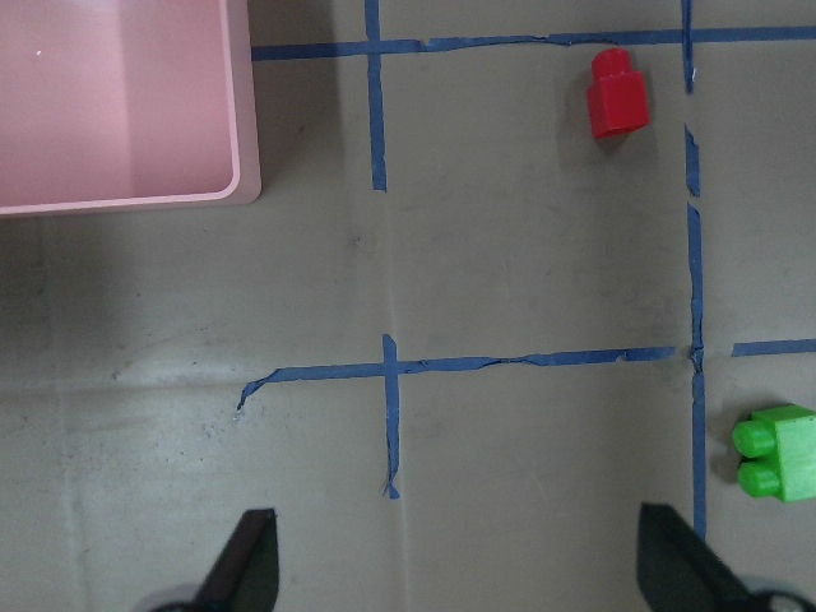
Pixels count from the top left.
the red block at column 616, row 94 estimated length (millimetres):
61
breadth of the red block at column 616, row 94 (millimetres):
40
Euclidean distance the red block at column 616, row 94 to the green block at column 774, row 453 (millimetres):
288
